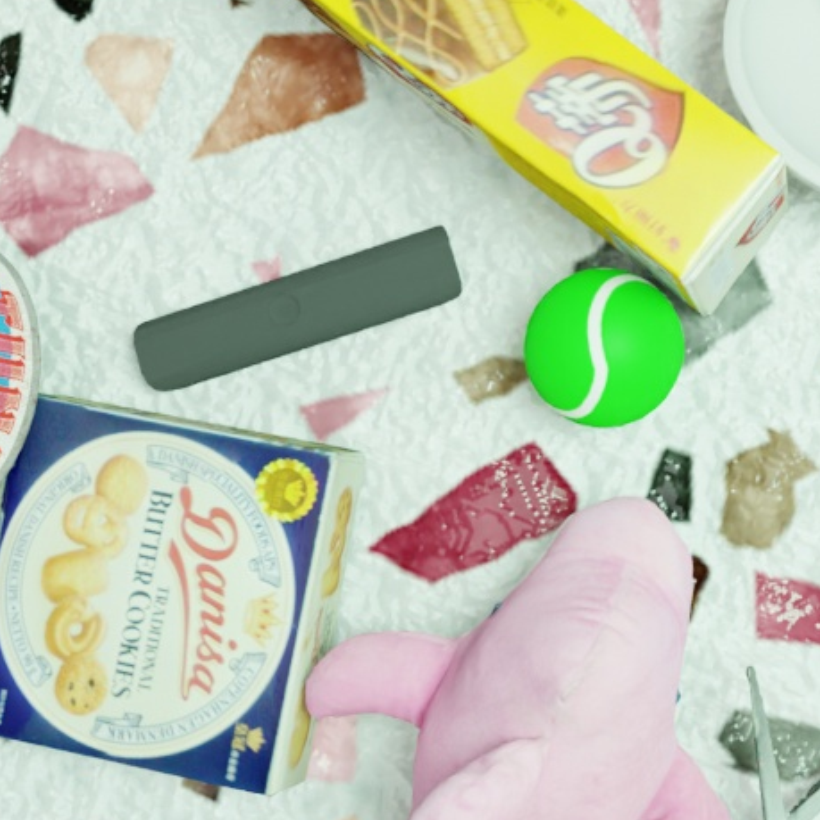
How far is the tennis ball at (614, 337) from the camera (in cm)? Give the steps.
Endpoints: (523, 347), (686, 347)
True span ≈ 6.6 cm
Span in the image = 686 − 523 = 163 px
Focal length ≈ 1640 px
Depth = focal length × true span / span in the image = 1640 × 6.6 / 163 = 66.4 cm
